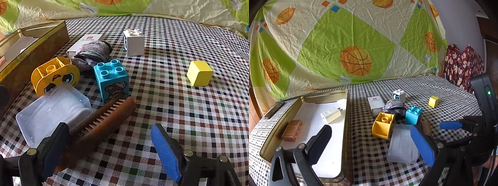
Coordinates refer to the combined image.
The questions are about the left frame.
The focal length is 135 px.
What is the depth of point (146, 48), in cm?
24.6
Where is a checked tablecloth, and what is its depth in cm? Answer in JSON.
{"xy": [195, 125], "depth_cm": 12.4}
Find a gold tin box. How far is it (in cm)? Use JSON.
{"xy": [42, 44], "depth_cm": 21.9}
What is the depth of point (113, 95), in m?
0.15
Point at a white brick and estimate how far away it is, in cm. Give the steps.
Position in the image: (134, 42)
Endpoints: (123, 43), (144, 42)
Span in pixels = sqrt((144 - 123)^2 + (43 - 42)^2) = 21 px
True span: about 3.5 cm
Distance = focal length * true span / span in pixels = 135 * 3.5 / 21 = 22.5 cm
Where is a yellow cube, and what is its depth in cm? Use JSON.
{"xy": [200, 73], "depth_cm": 14.8}
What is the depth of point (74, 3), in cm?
39.6
